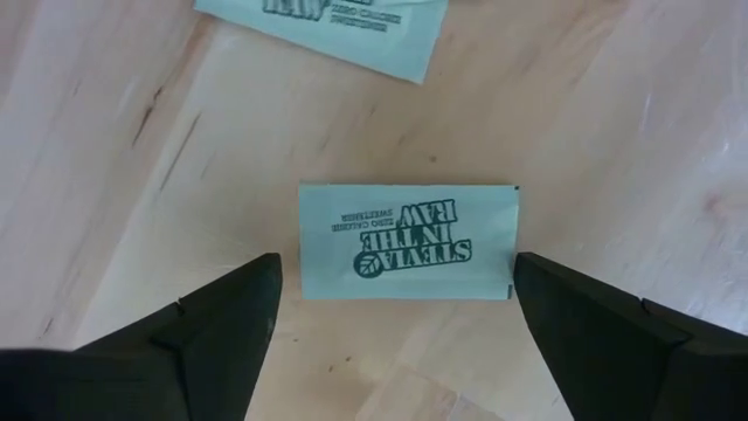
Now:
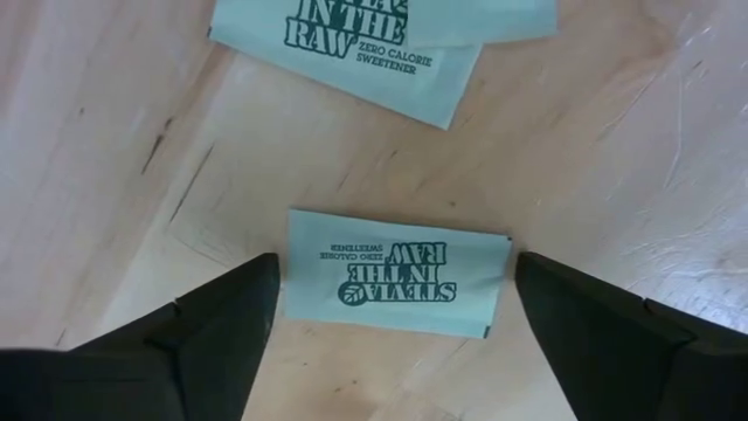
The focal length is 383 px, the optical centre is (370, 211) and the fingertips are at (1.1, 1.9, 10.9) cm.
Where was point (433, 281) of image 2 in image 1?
[446, 240]
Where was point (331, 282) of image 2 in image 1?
[345, 255]
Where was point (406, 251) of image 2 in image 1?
[416, 212]
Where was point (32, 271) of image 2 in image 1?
[22, 259]
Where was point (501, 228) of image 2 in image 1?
[495, 180]
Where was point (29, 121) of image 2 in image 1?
[27, 104]
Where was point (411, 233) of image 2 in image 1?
[419, 193]
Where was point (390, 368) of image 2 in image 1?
[385, 341]
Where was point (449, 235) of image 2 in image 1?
[456, 191]
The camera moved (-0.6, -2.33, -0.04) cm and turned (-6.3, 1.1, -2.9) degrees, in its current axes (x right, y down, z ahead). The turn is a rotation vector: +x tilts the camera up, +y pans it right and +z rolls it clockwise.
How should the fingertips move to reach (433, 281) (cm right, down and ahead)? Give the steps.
Same point in image 1: (446, 240)
Lens distortion: small
Without the rotation = (446, 240) rotated by (6.3, -1.1, 2.9) degrees = (438, 201)
Parallax in y = 201 - 281 = -80 px
Pixels from centre = 201 - 211 = -10 px
Depth = (focal length · move down - pixels from centre · move ahead) / parallax = (383 · (-2.33) - (-10) · (-0.04)) / (-80) = (-892.39 - 0.4) / (-80) = -892.79 / (-80) = 11.2 cm
Right of the camera = (x - centre x) · depth / focal length = (433 - 370) · 11.2 / 383 = 1.8 cm
Down from the camera = (y - centre y) · depth / focal length = (281 - 211) · 11.2 / 383 = 2.0 cm
Offset = (right, down, depth) - fingertips = (1.8, 2.0, 11.2) - (1.1, 1.9, 10.9) = (0.7, 0.1, 0.3) cm
Would the fingertips close on that exact spot? yes
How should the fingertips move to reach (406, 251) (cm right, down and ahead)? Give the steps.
Same point in image 1: (416, 212)
Lens distortion: small
Without the rotation = (416, 212) rotated by (6.3, -1.1, 2.9) degrees = (410, 172)
Parallax in y = 172 - 251 = -79 px
Pixels from centre = 172 - 211 = -39 px
Depth = (focal length · move down - pixels from centre · move ahead) / parallax = (383 · (-2.33) - (-39) · (-0.04)) / (-79) = (-892.39 - 1.56) / (-79) = -893.95 / (-79) = 11.3 cm
Right of the camera = (x - centre x) · depth / focal length = (406 - 370) · 11.3 / 383 = 1.1 cm
Down from the camera = (y - centre y) · depth / focal length = (251 - 211) · 11.3 / 383 = 1.2 cm
Offset = (right, down, depth) - fingertips = (1.1, 1.2, 11.3) - (1.1, 1.9, 10.9) = (0.0, -0.7, 0.4) cm
Would the fingertips close on that exact spot? maybe
